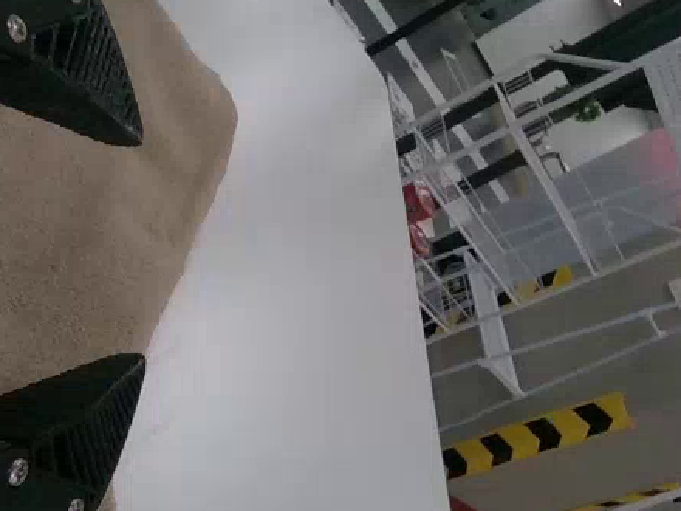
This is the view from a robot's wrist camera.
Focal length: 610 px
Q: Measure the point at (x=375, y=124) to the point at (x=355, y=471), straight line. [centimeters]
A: 56.9 centimeters.
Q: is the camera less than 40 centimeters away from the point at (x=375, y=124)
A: No.
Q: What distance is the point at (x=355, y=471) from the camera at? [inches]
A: 18.3 inches.
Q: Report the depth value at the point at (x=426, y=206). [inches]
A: 72.7 inches.
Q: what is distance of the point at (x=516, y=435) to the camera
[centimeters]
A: 227.2 centimeters.
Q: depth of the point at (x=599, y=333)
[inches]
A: 89.4 inches.
